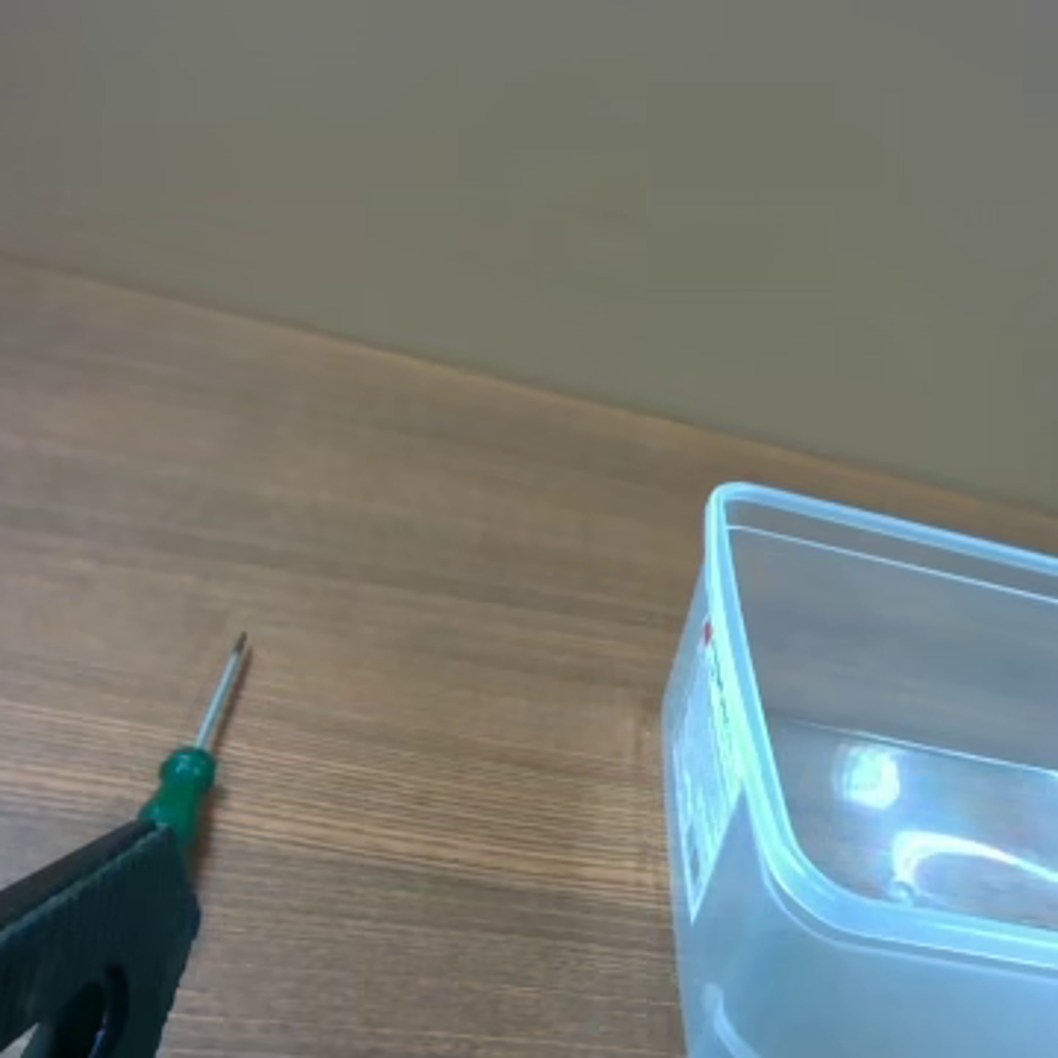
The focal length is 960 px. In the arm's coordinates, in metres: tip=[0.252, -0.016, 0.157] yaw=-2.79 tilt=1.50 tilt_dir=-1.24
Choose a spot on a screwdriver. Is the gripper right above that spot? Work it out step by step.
Screwdriver: pixel (186, 777)
Spot straight below the gripper: below the picture
Offset right in the picture ≈ -0.093 m
Offset up in the picture ≈ 0.135 m
Picture right, in the arm's axes = (cos(yaw), sin(yaw)) = (cos(-2.79), sin(-2.79)) = (-0.939, -0.344)
Picture up, in the arm's axes = (-sin(yaw), cos(yaw)) = (0.344, -0.939)
Move = offset right × picture right + offset up × picture up = -0.093 × (-0.939, -0.344) + 0.135 × (0.344, -0.939) = (0.134, -0.095) m
New position = tip + move = (0.252, -0.016) + (0.134, -0.095) = (0.386, -0.111) m
Distance to move = √(0.134² + (-0.095)²) = 0.164 m
Lined up (within 0.02 m)? 0.164 ≥ 0.02, so no
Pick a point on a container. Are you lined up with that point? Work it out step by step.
Container: pixel (950, 695)
Spot straight below the gripper: below the picture
Offset right in the picture ≈ 0.165 m
Offset up in the picture ≈ 0.233 m
Picture right, in the arm's axes = (cos(yaw), sin(yaw)) = (cos(-2.79), sin(-2.79)) = (-0.939, -0.344)
Picture up, in the arm's axes = (-sin(yaw), cos(yaw)) = (0.344, -0.939)
Move = offset right × picture right + offset up × picture up = 0.165 × (-0.939, -0.344) + 0.233 × (0.344, -0.939) = (-0.075, -0.276) m
New position = tip + move = (0.252, -0.016) + (-0.075, -0.276) = (0.177, -0.292) m
Distance to move = √((-0.075)² + (-0.276)²) = 0.286 m
Lined up (within 0.02 m)? 0.286 ≥ 0.02, so no
